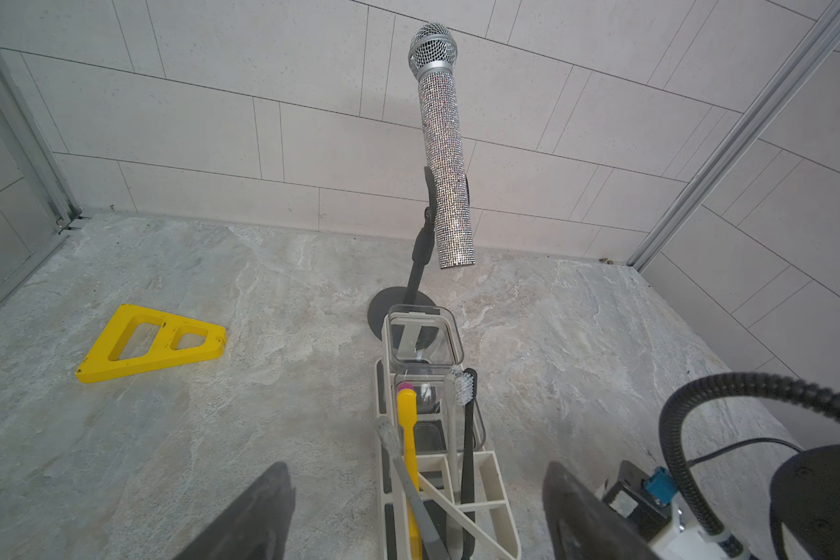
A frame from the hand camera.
Input: What is the two-direction offset between the gripper axis and the grey brush at column 409, row 488?
Output: Left 0.2 inches, down 4.6 inches.
Input: Still short of the dark brush at column 466, row 460 after the jaws advance 9 inches straight ahead? Write 1 for yes and 0 for no.
Output: 0
Input: How far should you strafe to line up with the dark brush at column 466, row 460?
Output: Right 1.4 inches.
Input: Along the approach direction, how far is the yellow brush at column 407, row 427 past the fingertips?
Output: 4.4 inches.
Input: Side offset from my fingertips to the yellow brush at column 407, row 427?
Output: Left 0.3 inches.
Input: If the hand keeps moving straight where it points, how far until the fingertips are level with the grey brush at column 409, row 488?
Output: 2.8 inches.
